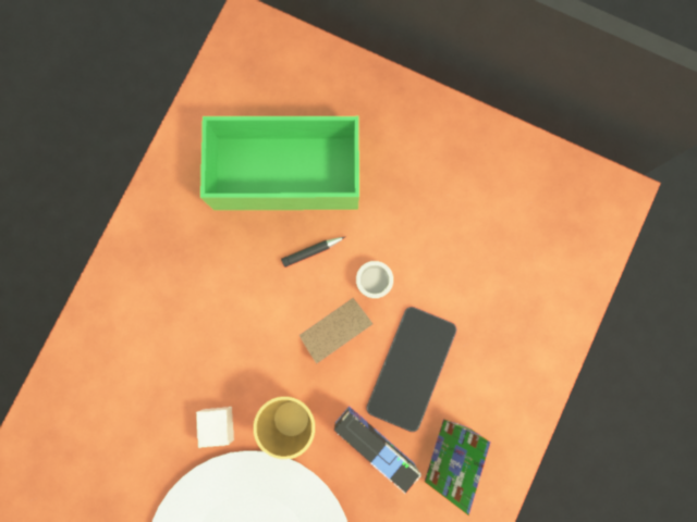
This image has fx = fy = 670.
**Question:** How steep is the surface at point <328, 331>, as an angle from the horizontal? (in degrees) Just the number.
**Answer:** 42

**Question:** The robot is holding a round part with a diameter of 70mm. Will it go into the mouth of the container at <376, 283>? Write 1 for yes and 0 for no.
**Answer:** 0

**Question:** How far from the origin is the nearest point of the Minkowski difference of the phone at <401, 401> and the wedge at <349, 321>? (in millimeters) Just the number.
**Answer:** 31

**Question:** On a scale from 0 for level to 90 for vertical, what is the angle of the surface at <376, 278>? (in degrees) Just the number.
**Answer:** 0

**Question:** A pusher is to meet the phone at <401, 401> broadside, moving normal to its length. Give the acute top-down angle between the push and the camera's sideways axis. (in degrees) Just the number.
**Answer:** 23

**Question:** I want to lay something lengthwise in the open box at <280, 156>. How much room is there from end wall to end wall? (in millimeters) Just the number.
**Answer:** 179

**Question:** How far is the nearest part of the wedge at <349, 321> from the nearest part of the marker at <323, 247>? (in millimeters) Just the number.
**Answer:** 68

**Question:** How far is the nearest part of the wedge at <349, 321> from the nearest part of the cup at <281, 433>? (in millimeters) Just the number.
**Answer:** 48

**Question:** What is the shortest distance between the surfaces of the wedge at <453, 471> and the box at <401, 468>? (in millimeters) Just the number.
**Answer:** 19

